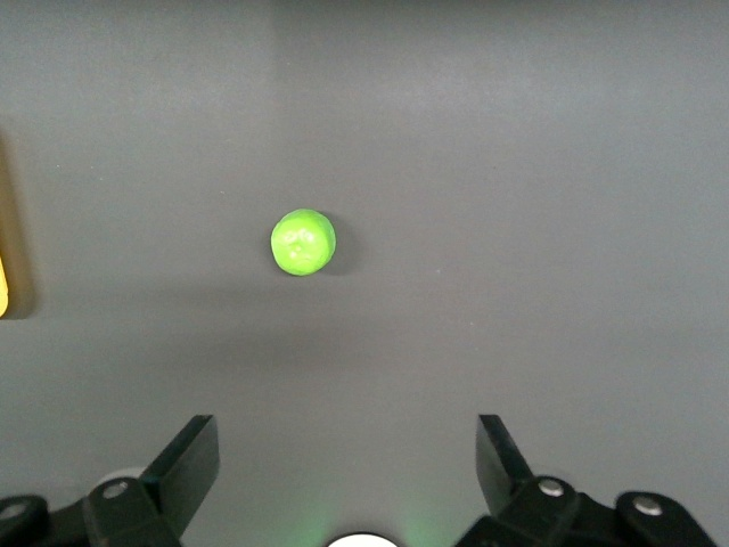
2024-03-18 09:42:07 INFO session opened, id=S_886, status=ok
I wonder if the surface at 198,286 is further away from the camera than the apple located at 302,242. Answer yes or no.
yes
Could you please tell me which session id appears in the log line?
The session id is S_886.
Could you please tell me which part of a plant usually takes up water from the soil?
The roots
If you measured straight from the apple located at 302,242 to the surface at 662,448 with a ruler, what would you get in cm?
about 60 centimeters
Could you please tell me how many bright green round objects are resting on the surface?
There is one bright green round object.
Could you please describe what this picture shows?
A shiny, round bright green object sits on a plain grey surface, with part of a yellow object at the left edge and two black gripper fingers at the bottom.
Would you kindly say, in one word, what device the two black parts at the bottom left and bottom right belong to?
Gripper
